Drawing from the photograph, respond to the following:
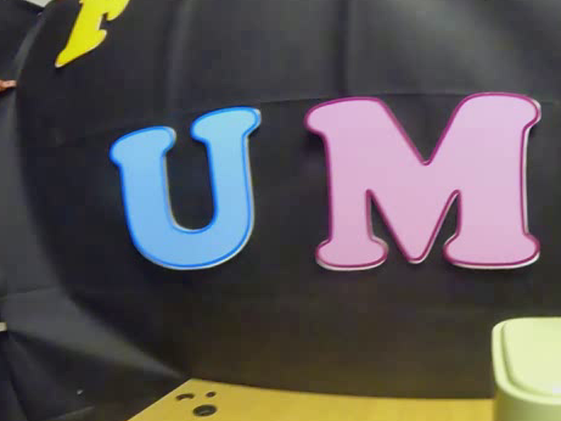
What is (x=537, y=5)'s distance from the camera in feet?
1.472

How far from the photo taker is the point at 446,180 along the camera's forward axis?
21.18 inches

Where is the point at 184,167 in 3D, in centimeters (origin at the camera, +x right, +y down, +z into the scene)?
(-17.4, -9.1, 67.9)

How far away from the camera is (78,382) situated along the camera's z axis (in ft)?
2.625

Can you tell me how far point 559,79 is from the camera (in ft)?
1.475

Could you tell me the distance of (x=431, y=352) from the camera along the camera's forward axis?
604 millimetres

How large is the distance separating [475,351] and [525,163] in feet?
1.232

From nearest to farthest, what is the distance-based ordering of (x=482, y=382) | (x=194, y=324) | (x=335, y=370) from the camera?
(x=482, y=382), (x=335, y=370), (x=194, y=324)

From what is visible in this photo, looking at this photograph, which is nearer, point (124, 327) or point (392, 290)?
point (392, 290)

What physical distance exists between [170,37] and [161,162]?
27.8 cm

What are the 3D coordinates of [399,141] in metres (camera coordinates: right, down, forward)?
(0.170, -0.121, 0.556)

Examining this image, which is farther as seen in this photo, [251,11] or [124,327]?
[124,327]

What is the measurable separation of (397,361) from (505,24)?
2.283 feet

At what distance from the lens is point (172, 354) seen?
852 millimetres

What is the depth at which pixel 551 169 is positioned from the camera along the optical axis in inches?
18.57

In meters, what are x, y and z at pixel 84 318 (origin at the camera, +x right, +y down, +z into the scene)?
(-0.507, 0.259, 0.849)

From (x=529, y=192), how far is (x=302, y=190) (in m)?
0.354

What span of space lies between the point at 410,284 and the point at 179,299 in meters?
0.457

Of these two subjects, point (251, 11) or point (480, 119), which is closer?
point (480, 119)

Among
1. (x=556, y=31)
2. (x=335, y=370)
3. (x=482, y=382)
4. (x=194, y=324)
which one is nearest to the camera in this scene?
(x=556, y=31)

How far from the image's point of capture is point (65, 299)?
845 mm

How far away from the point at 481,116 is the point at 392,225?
236 millimetres

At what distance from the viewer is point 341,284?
0.635 m
